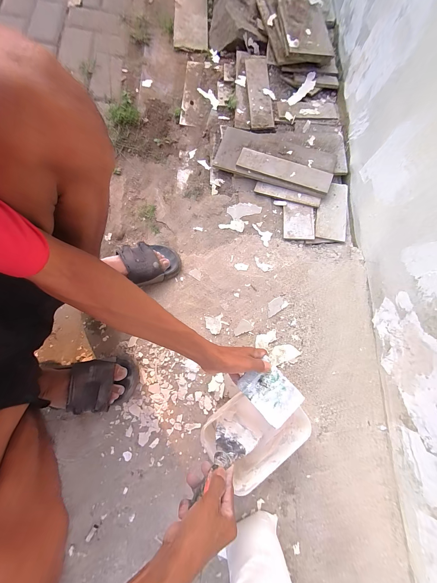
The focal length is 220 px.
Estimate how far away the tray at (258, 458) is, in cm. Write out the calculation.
Edge pixels: (233, 489), (309, 420)
Actual size ~ 21.9 cm
Size in pixels = sqrt((309 - 233)**2 + (489 - 420)**2) = 103 px
Distance from the camera = focal length * actual size / size in pixels = 220 * 21.9 / 103 = 46.8 cm
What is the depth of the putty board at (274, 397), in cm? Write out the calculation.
Edge pixels: (245, 373), (288, 419)
Actual size ~ 11.7 cm
Size in pixels = sqrt((288 - 245)**2 + (419 - 373)**2) = 63 px
Distance from the camera = focal length * actual size / size in pixels = 220 * 11.7 / 63 = 40.9 cm
